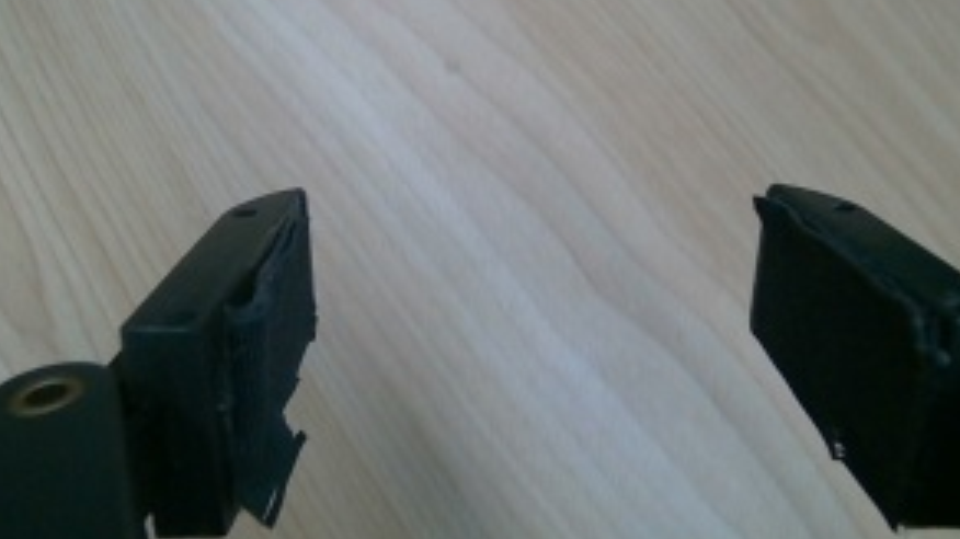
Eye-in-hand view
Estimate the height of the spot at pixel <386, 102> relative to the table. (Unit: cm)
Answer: 0.0
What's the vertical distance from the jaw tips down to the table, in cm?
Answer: 6.1
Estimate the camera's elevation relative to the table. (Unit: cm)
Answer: 16.0
